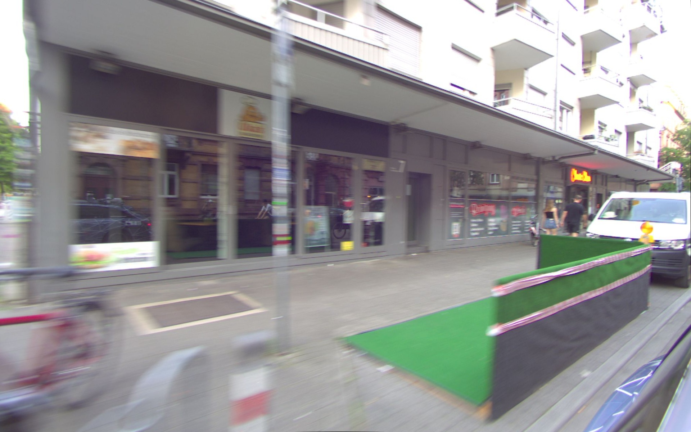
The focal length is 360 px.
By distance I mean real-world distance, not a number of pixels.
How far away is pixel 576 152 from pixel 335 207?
10.8 metres

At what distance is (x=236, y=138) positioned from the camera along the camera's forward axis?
6649 millimetres

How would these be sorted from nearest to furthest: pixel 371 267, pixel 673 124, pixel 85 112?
pixel 85 112 → pixel 371 267 → pixel 673 124

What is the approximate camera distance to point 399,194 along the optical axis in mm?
9440

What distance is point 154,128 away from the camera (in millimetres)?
5732

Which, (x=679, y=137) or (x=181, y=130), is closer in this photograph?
(x=181, y=130)

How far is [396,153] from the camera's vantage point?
9305 mm

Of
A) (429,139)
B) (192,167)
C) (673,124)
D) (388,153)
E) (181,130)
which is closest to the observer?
(181,130)

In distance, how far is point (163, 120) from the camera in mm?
5811

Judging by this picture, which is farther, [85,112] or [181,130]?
[181,130]

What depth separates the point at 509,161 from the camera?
1314 cm

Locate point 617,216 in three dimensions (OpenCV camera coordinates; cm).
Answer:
(650, 11, 841)

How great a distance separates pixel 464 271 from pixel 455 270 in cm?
19

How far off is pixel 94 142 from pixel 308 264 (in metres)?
4.31

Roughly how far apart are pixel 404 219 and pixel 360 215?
3.27m

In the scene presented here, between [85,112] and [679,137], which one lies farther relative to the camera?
[679,137]

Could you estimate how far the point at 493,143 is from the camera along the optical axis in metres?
12.4

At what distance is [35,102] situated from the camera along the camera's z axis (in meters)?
4.77

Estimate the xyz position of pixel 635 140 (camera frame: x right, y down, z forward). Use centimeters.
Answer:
(1893, -440, 2294)

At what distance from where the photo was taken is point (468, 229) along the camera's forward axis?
11544mm

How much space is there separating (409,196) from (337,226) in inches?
102

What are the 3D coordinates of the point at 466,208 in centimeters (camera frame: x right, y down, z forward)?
(401, -11, 1144)

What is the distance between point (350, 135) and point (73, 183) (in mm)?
5284
